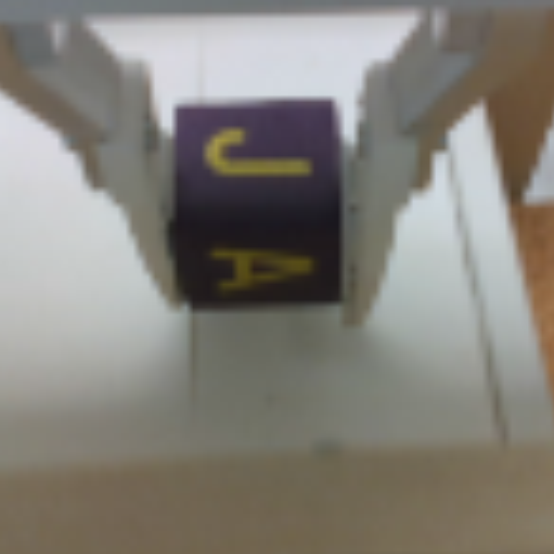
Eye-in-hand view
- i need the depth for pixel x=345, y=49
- Maybe 10.2 in.
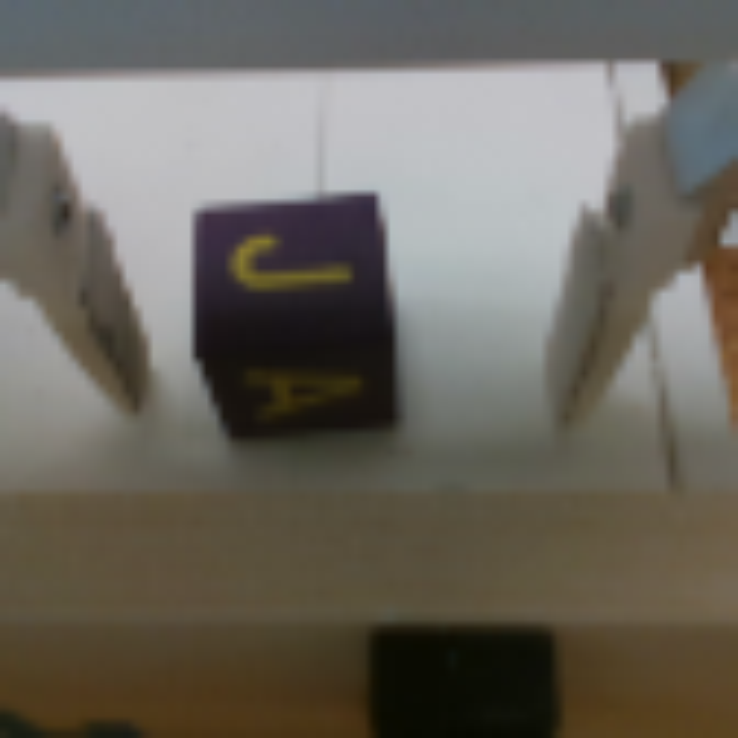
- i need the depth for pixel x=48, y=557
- Maybe 4.2 in.
